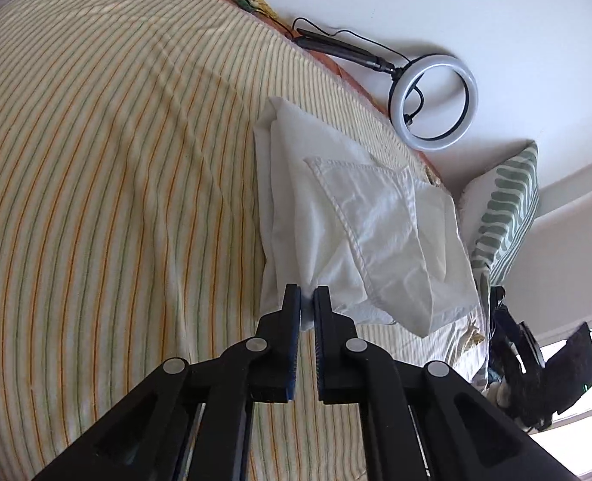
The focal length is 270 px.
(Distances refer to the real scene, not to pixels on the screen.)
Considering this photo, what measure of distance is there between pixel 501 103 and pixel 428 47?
313 millimetres

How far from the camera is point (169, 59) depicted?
0.166 meters

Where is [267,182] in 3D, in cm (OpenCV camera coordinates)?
(-2.1, -4.2, 18.8)

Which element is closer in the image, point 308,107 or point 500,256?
point 308,107

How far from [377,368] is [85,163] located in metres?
0.168

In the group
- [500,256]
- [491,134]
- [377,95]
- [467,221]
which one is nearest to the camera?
[377,95]

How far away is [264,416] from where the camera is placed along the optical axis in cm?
13.5

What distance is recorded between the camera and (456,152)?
706mm

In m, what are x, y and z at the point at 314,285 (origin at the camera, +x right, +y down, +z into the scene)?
(0.009, 0.022, 0.128)

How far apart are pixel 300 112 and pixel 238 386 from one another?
20.2 centimetres

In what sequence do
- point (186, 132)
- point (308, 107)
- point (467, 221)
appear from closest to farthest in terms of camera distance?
1. point (186, 132)
2. point (308, 107)
3. point (467, 221)

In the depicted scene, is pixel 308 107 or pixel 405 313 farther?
pixel 308 107

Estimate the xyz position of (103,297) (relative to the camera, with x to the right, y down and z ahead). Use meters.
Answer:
(-0.094, 0.029, 0.103)

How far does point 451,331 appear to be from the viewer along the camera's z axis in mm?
373

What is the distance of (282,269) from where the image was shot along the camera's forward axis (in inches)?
5.97

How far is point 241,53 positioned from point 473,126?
0.694 m

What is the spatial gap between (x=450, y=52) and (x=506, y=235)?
0.661 metres

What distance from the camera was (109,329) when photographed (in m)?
0.100

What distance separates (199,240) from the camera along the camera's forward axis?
148 mm

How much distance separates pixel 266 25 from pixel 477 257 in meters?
0.852

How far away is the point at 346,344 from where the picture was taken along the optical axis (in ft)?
0.253

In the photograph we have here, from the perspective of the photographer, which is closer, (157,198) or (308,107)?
(157,198)

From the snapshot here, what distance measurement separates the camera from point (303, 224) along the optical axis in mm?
141
